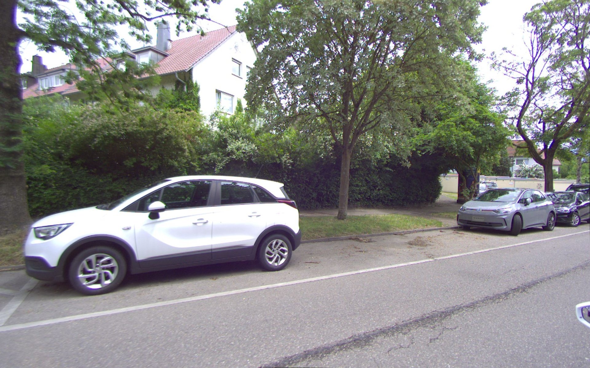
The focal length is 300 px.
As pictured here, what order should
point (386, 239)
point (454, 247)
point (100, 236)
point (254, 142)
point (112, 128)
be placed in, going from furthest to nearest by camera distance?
point (254, 142) → point (112, 128) → point (386, 239) → point (454, 247) → point (100, 236)

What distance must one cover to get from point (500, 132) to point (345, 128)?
873 centimetres

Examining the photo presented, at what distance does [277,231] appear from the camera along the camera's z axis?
5.37 meters

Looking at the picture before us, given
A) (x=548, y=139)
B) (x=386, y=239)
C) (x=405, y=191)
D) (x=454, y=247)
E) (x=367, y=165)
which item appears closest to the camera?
(x=454, y=247)

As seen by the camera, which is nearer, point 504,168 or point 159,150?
point 159,150

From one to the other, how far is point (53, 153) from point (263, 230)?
8.67 meters

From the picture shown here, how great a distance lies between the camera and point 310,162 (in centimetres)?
1451

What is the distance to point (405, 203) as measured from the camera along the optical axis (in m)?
17.6

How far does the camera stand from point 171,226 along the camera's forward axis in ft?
14.4

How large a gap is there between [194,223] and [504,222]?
31.8 ft

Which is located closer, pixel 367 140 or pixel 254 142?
pixel 254 142

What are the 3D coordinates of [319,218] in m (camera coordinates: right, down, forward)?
(0.72, 1.01, 9.79)

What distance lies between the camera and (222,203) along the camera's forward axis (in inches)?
194

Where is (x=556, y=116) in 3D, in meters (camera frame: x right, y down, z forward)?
(16.47, -4.29, 19.23)

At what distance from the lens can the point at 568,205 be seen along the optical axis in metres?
12.8

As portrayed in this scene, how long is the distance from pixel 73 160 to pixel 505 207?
542 inches

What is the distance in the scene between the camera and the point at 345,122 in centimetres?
984

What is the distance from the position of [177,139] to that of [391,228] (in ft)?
25.8

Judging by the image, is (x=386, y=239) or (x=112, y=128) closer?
(x=386, y=239)

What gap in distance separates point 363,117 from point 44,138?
10.4 metres

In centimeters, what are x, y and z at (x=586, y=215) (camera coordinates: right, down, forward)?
(1347, 133, 1410)

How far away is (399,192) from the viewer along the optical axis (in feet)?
56.5

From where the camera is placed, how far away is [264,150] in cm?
1263
